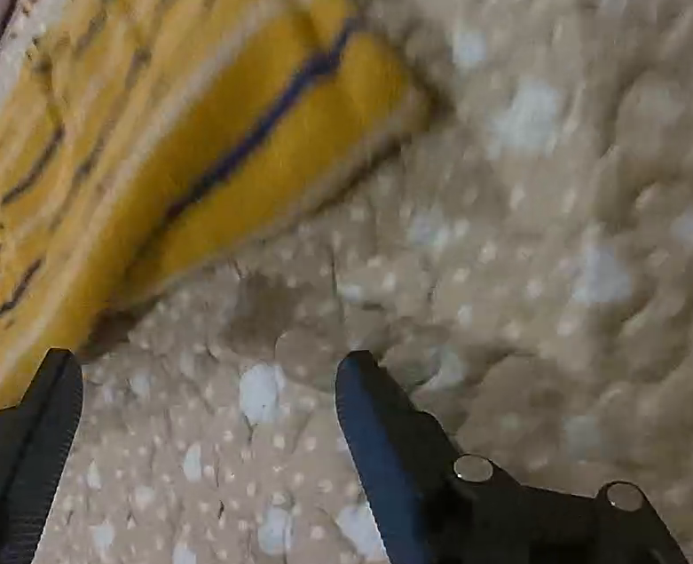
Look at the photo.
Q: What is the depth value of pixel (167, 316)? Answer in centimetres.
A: About 17.8 cm.
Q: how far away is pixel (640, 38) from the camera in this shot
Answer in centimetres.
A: Close to 10.0 cm.
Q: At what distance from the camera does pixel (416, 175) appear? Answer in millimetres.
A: 132 mm.
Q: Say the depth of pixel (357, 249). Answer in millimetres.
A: Looks like 138 mm.
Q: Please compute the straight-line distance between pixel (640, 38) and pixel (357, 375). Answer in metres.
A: ~0.095 m
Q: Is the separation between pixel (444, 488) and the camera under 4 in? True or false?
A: True.
